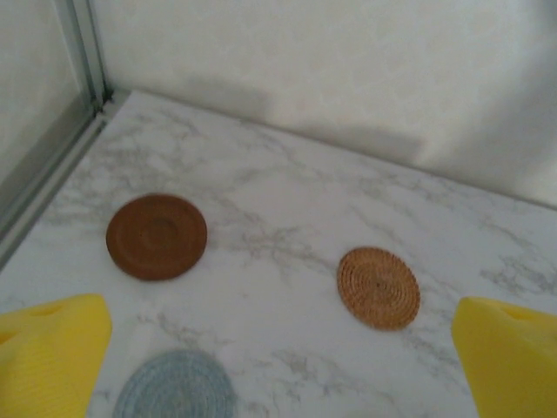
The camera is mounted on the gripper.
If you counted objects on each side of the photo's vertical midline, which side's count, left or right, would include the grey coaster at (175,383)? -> Left.
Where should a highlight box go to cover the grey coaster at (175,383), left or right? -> Left.
